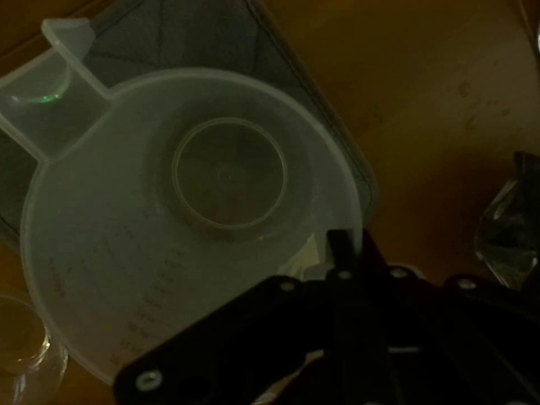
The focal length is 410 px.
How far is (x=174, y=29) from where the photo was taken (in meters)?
0.243

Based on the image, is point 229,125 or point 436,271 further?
point 436,271

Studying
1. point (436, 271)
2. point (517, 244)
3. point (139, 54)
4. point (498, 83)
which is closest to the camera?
point (139, 54)

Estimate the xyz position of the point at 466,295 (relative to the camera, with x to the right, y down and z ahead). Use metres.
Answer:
(0.055, 0.026, 0.114)

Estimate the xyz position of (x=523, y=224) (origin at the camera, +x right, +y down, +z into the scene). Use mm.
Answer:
(161, 14, 260)

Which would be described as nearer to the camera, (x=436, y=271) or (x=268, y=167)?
(x=268, y=167)

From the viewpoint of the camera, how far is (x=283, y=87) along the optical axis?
0.267 m

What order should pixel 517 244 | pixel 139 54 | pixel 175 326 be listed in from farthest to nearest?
pixel 517 244, pixel 139 54, pixel 175 326

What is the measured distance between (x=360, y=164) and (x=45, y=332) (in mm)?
239

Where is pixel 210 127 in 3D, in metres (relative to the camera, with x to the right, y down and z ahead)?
(-0.036, -0.045, 0.248)

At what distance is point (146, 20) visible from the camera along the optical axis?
0.786 feet

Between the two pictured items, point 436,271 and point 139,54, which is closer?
point 139,54

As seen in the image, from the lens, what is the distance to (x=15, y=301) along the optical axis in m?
0.265

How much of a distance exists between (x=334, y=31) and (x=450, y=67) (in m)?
0.089

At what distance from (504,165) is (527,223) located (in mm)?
74

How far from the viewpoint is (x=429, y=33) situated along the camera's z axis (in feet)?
0.916

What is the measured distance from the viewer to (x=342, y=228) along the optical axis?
0.167m

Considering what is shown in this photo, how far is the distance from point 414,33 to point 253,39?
11.1 cm

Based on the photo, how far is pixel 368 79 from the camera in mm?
278

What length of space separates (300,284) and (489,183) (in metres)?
0.255

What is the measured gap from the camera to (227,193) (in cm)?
26.6

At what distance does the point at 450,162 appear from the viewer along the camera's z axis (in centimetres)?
30.6

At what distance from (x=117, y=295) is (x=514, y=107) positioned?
299 mm
